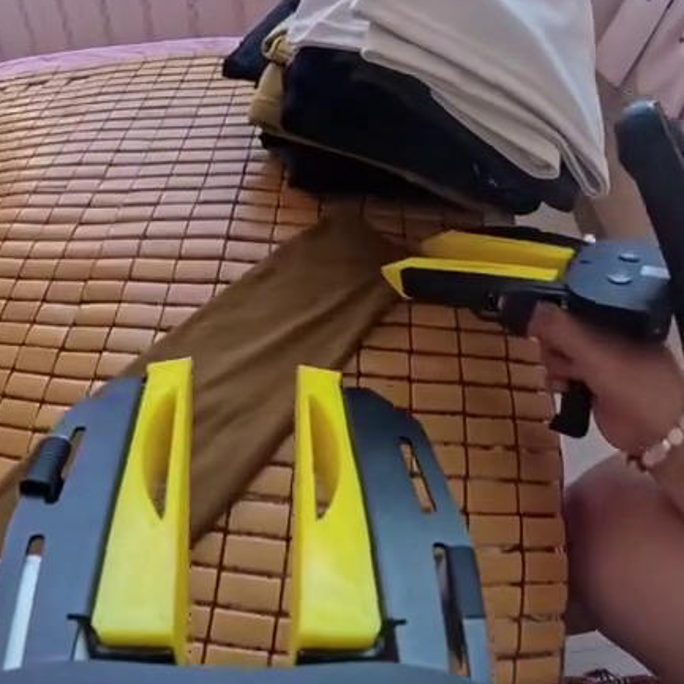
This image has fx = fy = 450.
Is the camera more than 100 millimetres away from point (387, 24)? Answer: Yes.
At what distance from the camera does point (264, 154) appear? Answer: 413 millimetres.
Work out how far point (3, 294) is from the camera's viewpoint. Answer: 301 millimetres.
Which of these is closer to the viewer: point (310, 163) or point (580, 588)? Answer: Point (580, 588).
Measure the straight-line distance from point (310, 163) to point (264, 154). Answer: 73 millimetres.
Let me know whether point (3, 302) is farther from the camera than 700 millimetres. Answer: No.
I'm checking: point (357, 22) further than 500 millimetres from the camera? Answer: No.
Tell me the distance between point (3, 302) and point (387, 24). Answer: 350 millimetres.
